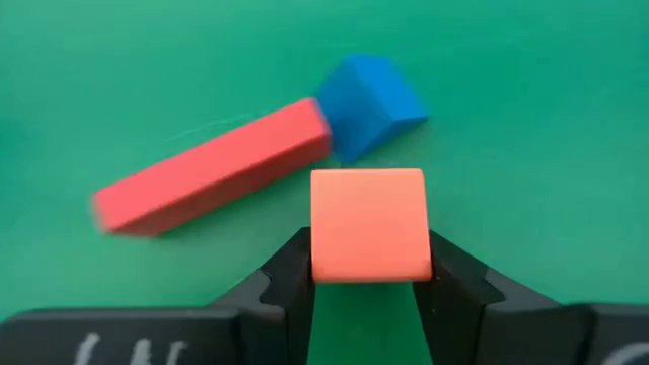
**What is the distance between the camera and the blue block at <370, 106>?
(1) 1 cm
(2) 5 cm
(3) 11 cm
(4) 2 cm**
3

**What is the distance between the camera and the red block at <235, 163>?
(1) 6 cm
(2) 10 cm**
2

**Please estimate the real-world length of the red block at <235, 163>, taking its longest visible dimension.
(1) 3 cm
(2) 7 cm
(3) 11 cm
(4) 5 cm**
2

